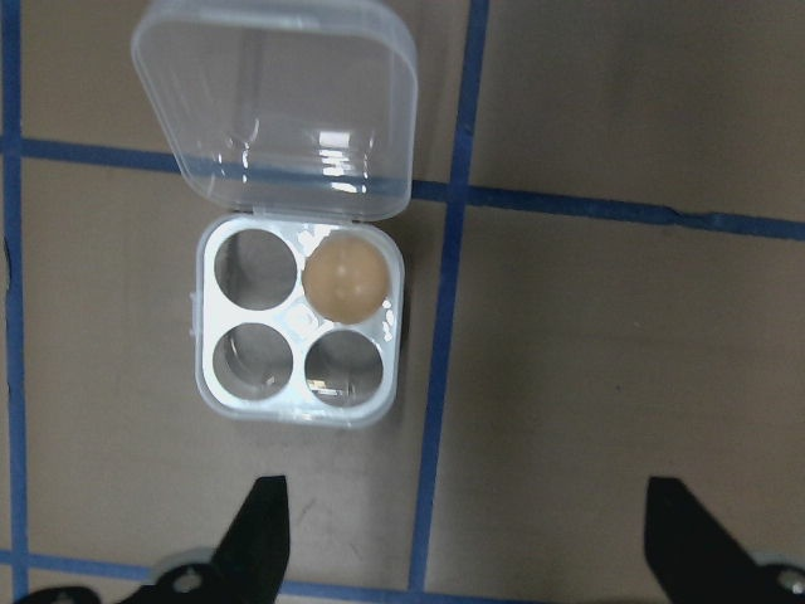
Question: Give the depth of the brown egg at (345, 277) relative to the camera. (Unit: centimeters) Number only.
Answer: 26.1

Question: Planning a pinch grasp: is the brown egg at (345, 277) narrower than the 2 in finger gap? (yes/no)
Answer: Yes.

